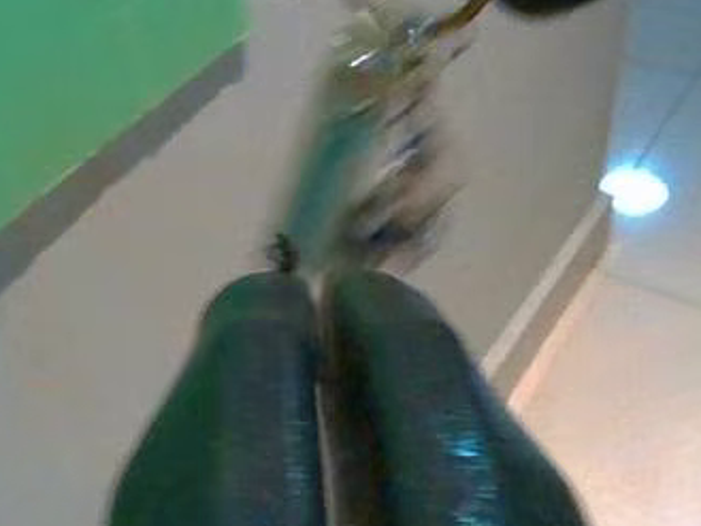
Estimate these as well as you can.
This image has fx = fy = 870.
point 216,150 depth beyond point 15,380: 6.6 centimeters.
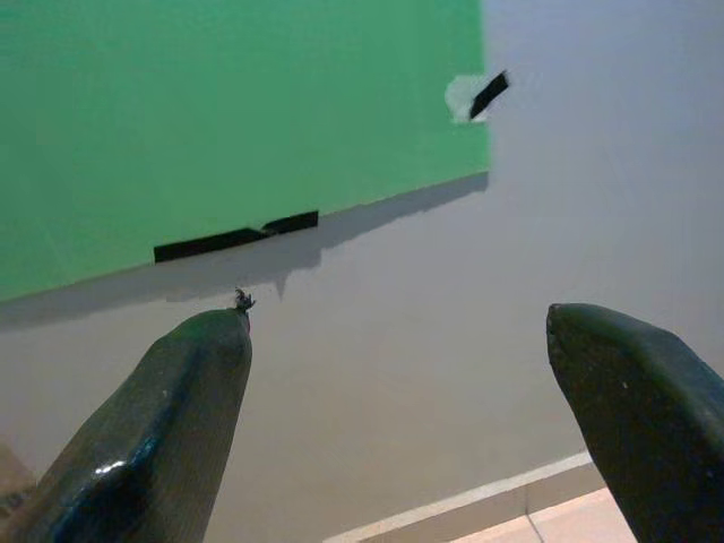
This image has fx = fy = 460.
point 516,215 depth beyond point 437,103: 8.6 centimeters.
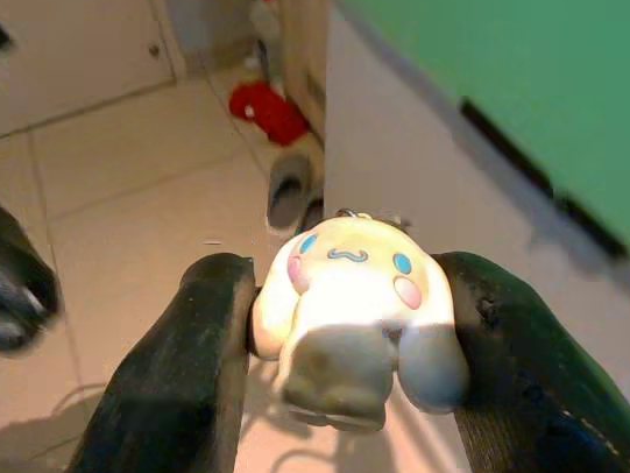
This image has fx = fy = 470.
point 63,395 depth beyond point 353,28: 37.1 centimeters.
